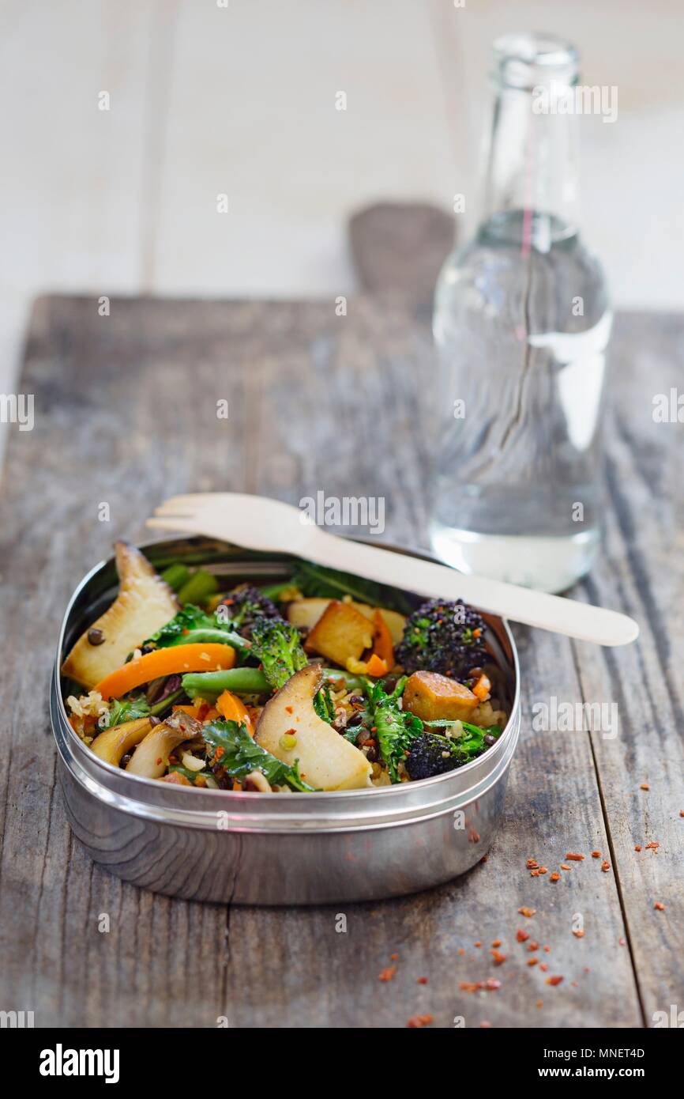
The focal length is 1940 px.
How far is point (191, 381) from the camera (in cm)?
88.7
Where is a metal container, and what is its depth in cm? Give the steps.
Location: (275, 822)
Edge pixels: (57, 746), (492, 839)
Size in the image = sqrt((492 - 57)^2 + (839 - 746)^2) = 445 px
Physical size: about 13.3 cm
Distance = focal length * physical size / size in the image = 1940 * 13.3 / 445 = 58.0 cm
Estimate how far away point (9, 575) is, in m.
0.743
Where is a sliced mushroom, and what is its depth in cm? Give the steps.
Location: (122, 619)
Edge pixels: (81, 682), (154, 569)
Size in the image = sqrt((154 - 81)^2 + (682 - 569)^2) = 135 px
Physical size: about 4.5 cm
Distance = focal length * physical size / size in the image = 1940 * 4.5 / 135 = 64.7 cm
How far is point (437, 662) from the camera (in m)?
0.633
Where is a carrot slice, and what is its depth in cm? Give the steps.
Location: (166, 666)
Edge pixels: (95, 688), (233, 648)
Size in the image = sqrt((233 - 95)^2 + (688 - 648)^2) = 144 px
Physical size: about 4.6 cm
Distance = focal length * physical size / size in the image = 1940 * 4.6 / 144 = 62.0 cm
